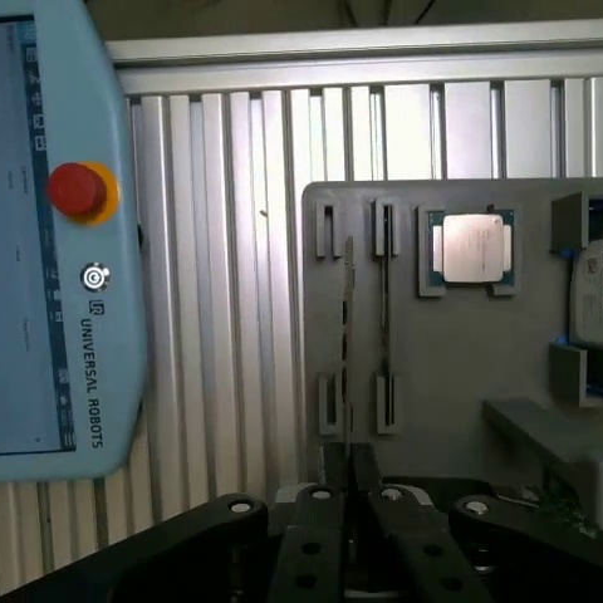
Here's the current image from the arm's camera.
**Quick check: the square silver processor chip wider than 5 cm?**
No

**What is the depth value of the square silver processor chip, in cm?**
Around 30.9 cm

